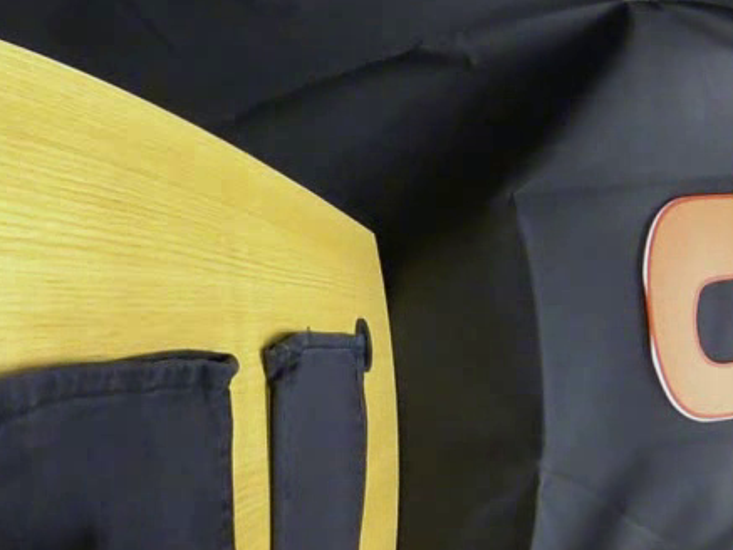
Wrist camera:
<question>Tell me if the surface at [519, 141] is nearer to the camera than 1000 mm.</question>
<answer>Yes.</answer>
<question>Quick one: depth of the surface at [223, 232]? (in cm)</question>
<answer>27</answer>
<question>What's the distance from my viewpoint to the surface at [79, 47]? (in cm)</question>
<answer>53</answer>
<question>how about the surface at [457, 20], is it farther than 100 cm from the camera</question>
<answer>No.</answer>
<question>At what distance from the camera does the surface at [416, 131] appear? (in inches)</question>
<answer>26</answer>
